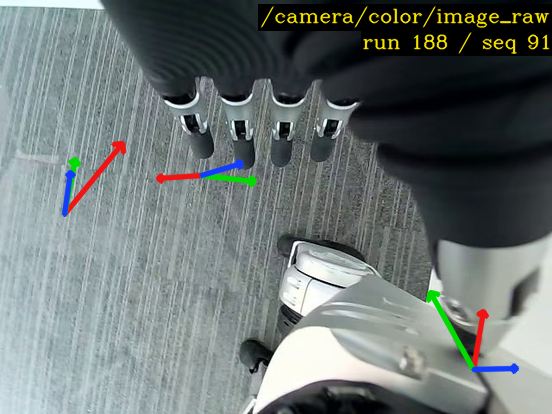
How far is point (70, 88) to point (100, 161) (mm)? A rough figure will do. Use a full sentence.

A straight line from point (70, 88) to point (100, 161) would be 194 millimetres long.

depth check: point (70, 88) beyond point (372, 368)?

Yep

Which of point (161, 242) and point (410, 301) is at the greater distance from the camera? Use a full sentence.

Of point (161, 242) and point (410, 301), the one farther from the camera is point (161, 242).

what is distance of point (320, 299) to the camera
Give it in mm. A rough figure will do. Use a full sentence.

Point (320, 299) is at a depth of 257 millimetres.

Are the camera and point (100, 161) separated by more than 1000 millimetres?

Nope

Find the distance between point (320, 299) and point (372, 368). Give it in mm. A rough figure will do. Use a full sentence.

Point (372, 368) lies at a distance from point (320, 299) of about 166 millimetres.

